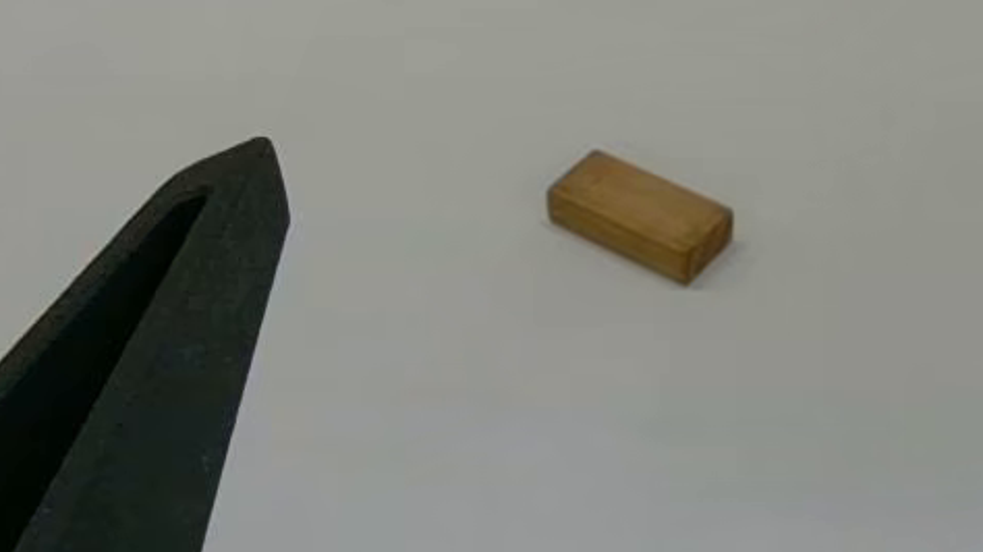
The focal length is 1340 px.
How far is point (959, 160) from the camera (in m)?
0.490
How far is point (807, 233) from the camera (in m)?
0.460
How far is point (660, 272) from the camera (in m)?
0.442
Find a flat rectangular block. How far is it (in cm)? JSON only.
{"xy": [639, 216], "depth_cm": 44.0}
